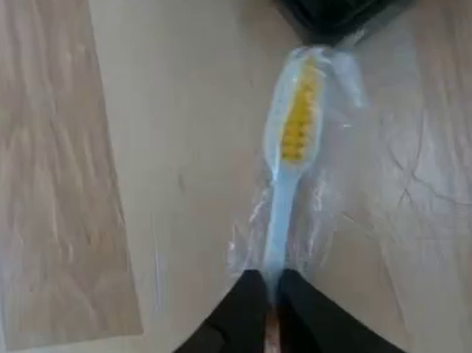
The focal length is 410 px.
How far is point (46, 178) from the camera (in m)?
0.106
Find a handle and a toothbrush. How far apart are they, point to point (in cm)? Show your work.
Handle: pixel (286, 183), depth ~ 9.5 cm
Toothbrush: pixel (295, 113), depth ~ 9.3 cm
Offset across the image ~ 1.6 cm
Depth offset = 9.5 - 9.3 = 0.2 cm
Total distance = sqrt(offset across the image**2 + depth offset**2) = sqrt(1.6**2 + 0.2**2) = 1.6 cm
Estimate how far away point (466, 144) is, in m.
0.088
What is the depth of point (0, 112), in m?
0.108
